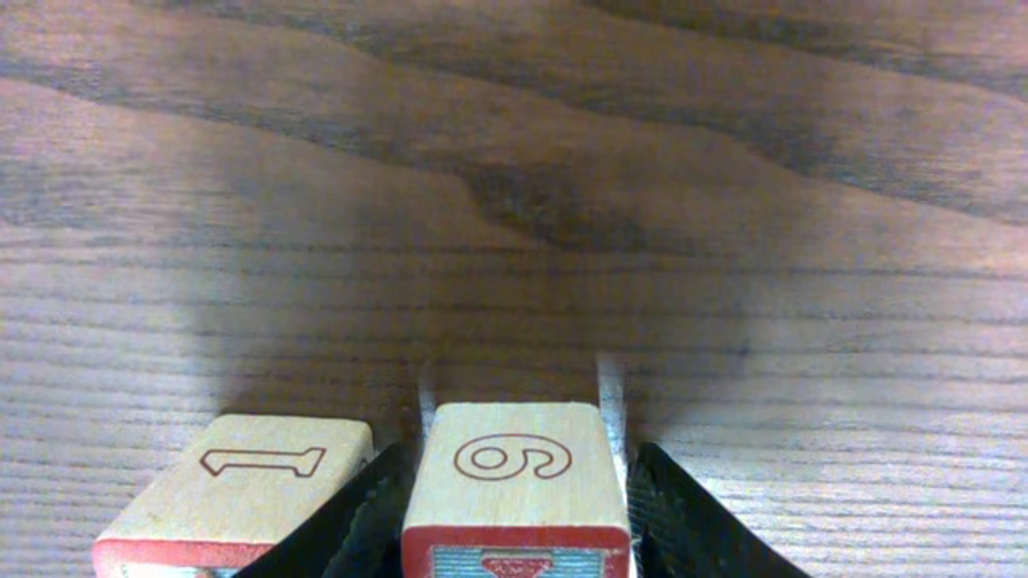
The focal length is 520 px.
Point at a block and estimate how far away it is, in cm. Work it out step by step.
Position in the image: (516, 512)
Opposite edges: (415, 490), (620, 490)
Size in pixels = 620 - 415 = 205 px
Physical size: about 3.0 cm
Depth = focal length * physical size / size in pixels = 520 * 3.0 / 205 = 7.6 cm
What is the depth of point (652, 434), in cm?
9.7
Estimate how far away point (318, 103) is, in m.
0.08
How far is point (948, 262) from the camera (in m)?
0.09
